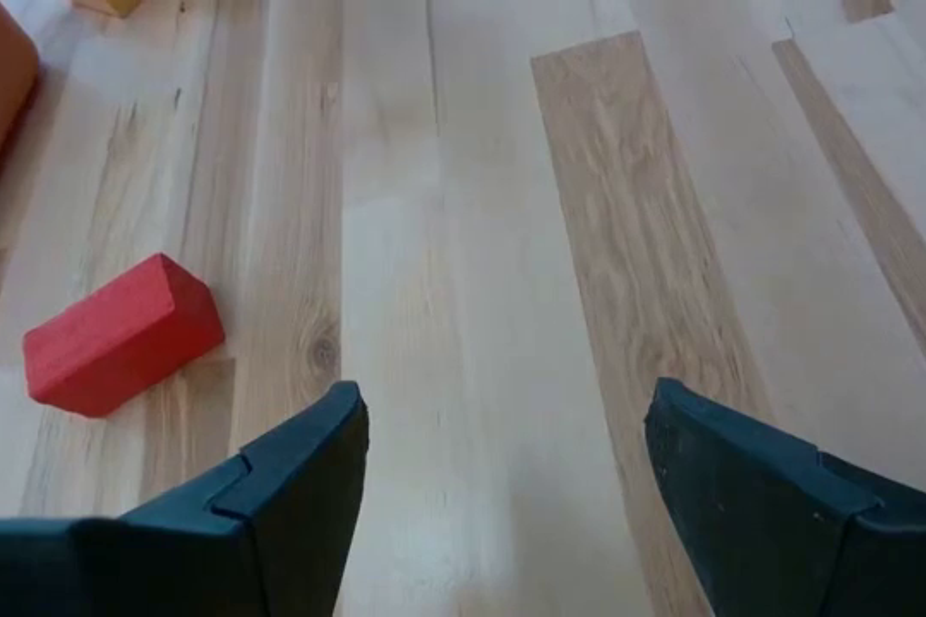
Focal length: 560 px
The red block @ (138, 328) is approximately 3.9 centimetres in width.
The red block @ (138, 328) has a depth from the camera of 19.5 centimetres.
